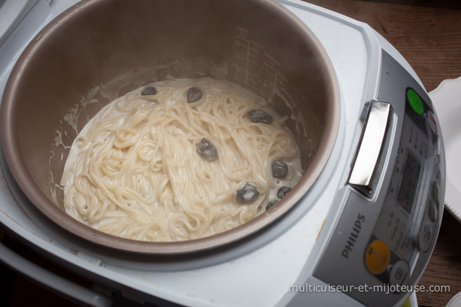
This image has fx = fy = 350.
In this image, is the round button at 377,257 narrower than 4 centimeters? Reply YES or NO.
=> YES
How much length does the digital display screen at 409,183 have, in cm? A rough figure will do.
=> 4 centimeters
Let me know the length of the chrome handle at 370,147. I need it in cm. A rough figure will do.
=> 6 centimeters
